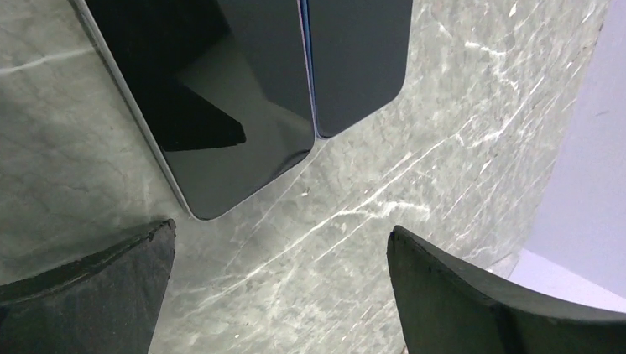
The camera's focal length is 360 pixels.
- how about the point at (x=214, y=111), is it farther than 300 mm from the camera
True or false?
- False.
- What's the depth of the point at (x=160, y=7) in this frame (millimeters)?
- 106 mm.
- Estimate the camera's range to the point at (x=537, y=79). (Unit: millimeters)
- 414 mm.
